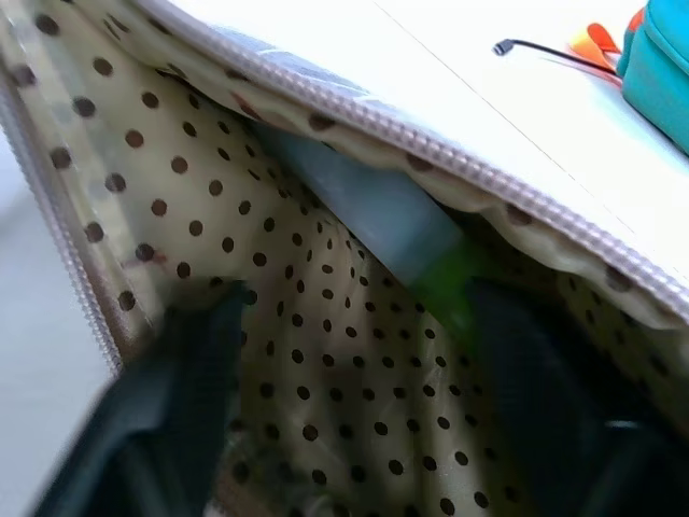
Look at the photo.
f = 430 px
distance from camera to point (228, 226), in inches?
The distance between the lens and point (228, 226) is 4 inches.
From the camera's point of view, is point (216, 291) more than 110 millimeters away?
no
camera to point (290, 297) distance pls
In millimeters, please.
Point (290, 297) lies at roughly 120 millimeters from the camera.
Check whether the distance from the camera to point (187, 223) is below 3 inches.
no
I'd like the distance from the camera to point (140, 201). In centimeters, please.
From the viewpoint of this photo, point (140, 201) is 8 centimeters away.
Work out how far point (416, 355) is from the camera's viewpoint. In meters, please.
Point (416, 355) has a depth from the camera of 0.12 meters.
